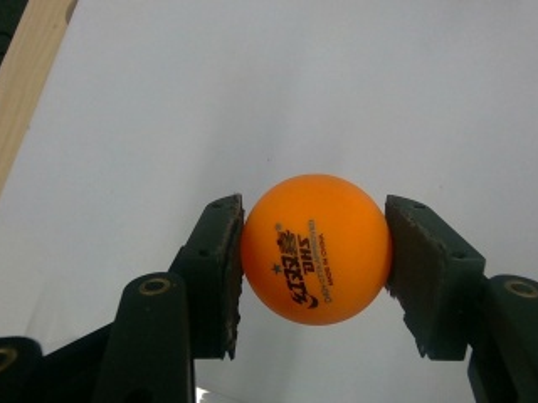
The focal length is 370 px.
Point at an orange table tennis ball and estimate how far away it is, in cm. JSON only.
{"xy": [315, 239], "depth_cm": 7.4}
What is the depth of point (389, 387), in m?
0.233
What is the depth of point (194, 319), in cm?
7.3
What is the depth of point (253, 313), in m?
0.265
